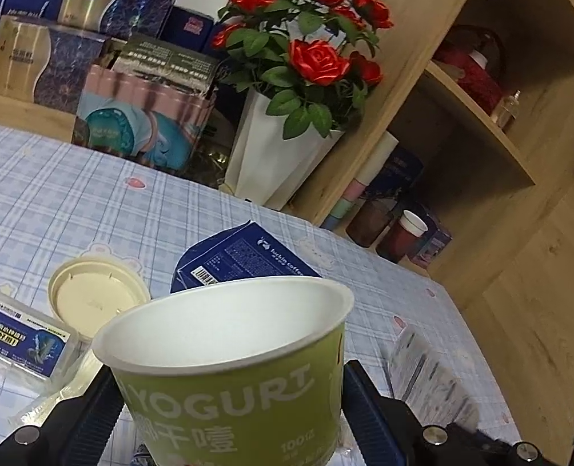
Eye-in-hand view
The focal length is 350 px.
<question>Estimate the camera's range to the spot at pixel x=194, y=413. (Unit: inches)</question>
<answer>2.9 inches</answer>
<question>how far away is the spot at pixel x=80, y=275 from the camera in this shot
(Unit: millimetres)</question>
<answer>280 millimetres</answer>
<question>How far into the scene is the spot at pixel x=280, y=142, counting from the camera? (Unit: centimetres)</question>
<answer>54.6 centimetres</answer>
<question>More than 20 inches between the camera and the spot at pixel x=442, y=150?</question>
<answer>yes</answer>
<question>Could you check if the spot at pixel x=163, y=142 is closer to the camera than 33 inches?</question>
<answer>yes</answer>
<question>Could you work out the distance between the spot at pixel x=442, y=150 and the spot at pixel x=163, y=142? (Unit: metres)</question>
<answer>0.799 metres</answer>
